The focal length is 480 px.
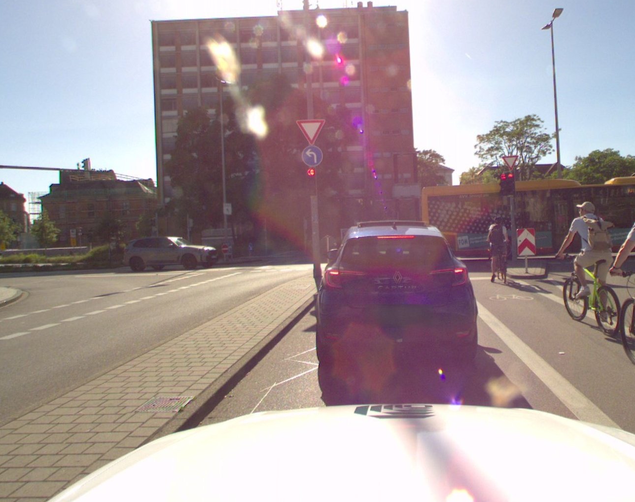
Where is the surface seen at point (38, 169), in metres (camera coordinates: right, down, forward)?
(-13.79, -4.13, 26.20)

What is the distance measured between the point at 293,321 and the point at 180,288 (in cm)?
804

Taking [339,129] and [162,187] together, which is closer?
[339,129]

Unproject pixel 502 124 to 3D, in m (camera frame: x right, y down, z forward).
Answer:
(25.79, -17.29, 62.63)

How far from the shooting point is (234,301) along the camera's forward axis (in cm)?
1077

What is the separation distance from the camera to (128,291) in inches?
599

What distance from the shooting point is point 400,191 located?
56.9 meters

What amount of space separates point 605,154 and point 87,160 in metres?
40.8

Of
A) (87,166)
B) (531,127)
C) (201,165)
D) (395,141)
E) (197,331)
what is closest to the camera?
(197,331)

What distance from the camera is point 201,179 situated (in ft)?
170

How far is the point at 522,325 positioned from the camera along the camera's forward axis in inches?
268

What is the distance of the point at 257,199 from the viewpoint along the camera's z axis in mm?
51418

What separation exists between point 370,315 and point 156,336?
12.9ft

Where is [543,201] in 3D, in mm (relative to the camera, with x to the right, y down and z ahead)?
(9847, -2112, 19511)

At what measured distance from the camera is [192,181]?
52.5m

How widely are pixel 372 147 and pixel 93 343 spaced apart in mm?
74443

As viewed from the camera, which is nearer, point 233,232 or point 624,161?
point 624,161

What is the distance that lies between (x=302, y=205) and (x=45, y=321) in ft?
140

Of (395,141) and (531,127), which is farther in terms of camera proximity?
(395,141)

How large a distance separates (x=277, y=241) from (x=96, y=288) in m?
42.7

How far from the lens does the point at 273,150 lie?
51.6 metres

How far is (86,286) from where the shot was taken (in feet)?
61.5

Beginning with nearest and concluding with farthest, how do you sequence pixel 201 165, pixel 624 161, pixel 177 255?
pixel 177 255, pixel 624 161, pixel 201 165
